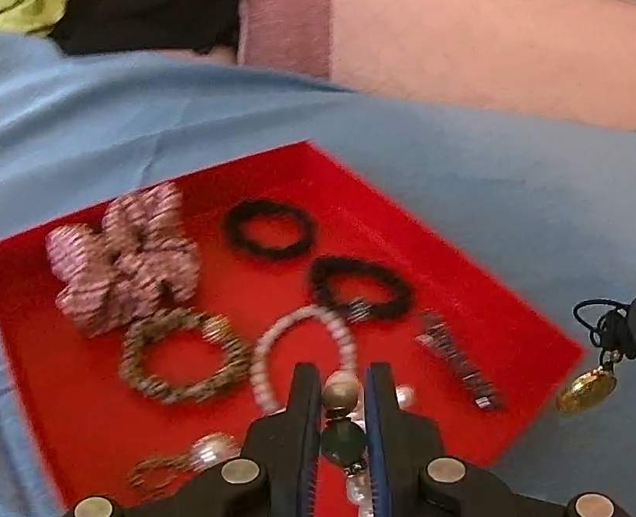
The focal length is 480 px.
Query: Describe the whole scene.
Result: A red tray sits on a blue cloth and holds a pink patterned scrunchie, dark bands, beaded bracelets and other small accessories. Two black gripper fingers reach in from the bottom around a string of beads with a dark green one. A gold pendant on a black cord is at the right, outside the tray.
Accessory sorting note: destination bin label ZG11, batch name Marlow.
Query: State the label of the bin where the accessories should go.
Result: The accessories should go in the bin labelled ZG11.
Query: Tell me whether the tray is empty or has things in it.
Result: The tray has several things in it.
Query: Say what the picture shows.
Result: The picture shows a black gripper over a red tray of bracelets, hair ties and other accessories on a blue cloth.
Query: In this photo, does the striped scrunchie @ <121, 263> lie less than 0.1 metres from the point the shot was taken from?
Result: no
